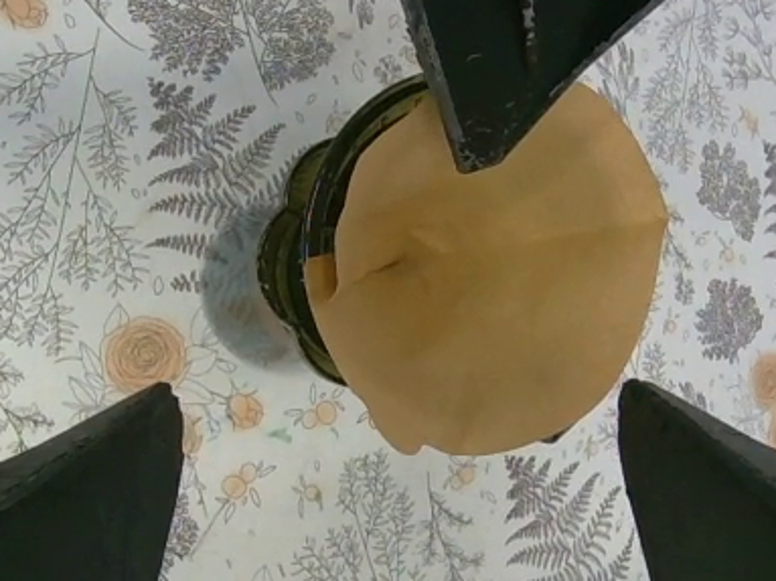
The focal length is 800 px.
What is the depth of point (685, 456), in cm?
11.5
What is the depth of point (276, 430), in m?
0.416
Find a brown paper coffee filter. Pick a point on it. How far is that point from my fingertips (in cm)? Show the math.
Where the fingertips would meet: at (395, 405), depth ≈ 14.9 cm
Brown paper coffee filter: at (481, 302), depth ≈ 21.7 cm
Forward = object depth − fingertip depth = 21.7 − 14.9 = 6.8 cm
Right of the fingertips ≈ 2.3 cm
Down from the fingertips ≈ -1.9 cm
Total distance = √(forward² + right² + down²) = √(6.8² + 2.3² + (-1.9)²) = 7.4 cm
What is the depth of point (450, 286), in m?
0.216
